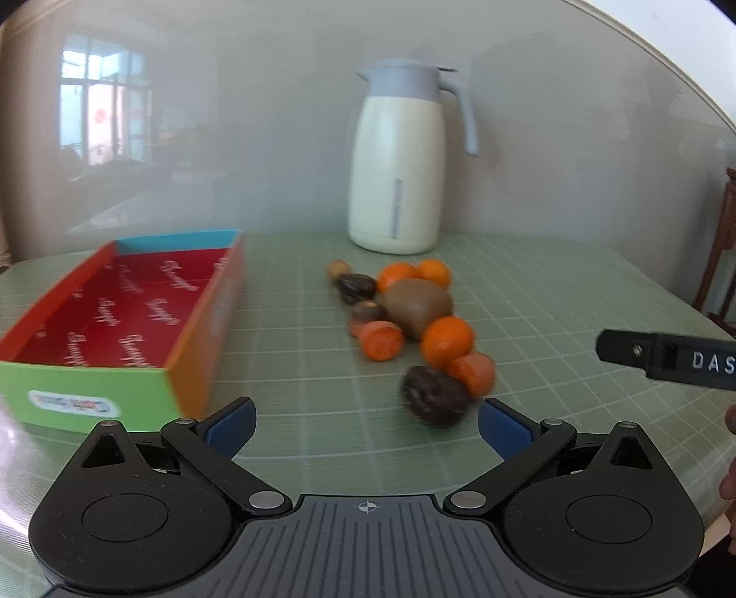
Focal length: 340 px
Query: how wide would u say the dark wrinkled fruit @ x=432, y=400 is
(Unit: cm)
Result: 4.2 centimetres.
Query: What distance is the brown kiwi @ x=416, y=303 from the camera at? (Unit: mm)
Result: 264 millimetres.
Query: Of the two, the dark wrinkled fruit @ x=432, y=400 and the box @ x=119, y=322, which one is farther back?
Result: The box.
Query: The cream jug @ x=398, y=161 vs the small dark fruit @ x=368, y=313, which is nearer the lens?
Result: The small dark fruit.
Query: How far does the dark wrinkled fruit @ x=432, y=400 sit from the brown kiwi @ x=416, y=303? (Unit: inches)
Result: 3.9 inches.
